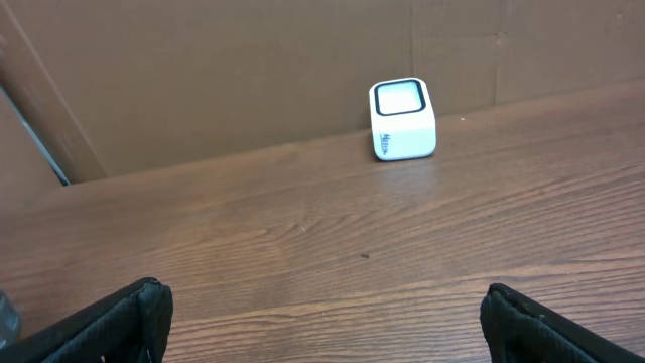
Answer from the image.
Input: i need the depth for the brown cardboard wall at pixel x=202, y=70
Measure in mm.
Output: The camera sees the brown cardboard wall at pixel x=202, y=70 at a depth of 582 millimeters.
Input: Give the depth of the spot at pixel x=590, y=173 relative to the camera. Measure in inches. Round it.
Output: Along the camera's viewing axis, the spot at pixel x=590, y=173 is 15 inches out.
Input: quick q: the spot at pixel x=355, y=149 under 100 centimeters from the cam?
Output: yes
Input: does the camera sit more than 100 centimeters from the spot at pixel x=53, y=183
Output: no
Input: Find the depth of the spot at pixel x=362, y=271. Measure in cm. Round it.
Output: The distance from the camera to the spot at pixel x=362, y=271 is 32 centimeters.
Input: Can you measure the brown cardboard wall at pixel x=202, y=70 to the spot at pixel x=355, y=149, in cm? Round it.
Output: The vector from the brown cardboard wall at pixel x=202, y=70 to the spot at pixel x=355, y=149 has a length of 31 centimeters.
